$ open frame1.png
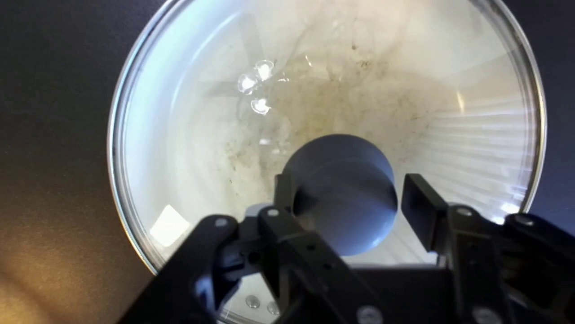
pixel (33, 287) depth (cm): 31
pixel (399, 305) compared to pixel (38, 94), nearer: pixel (399, 305)
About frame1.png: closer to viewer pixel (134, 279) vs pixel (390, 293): pixel (390, 293)
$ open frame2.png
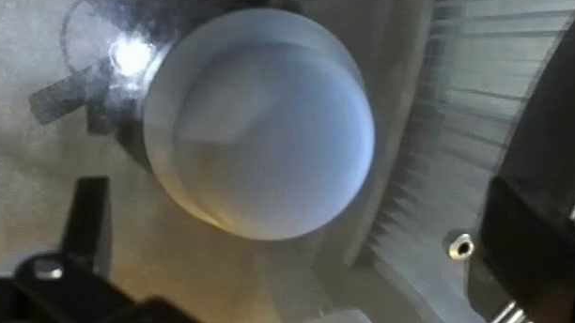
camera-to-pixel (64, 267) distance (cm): 11
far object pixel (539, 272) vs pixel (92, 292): pixel (539, 272)
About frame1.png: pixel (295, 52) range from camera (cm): 26
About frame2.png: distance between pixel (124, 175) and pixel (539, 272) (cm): 14
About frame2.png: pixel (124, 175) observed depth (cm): 23
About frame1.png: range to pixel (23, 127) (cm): 27
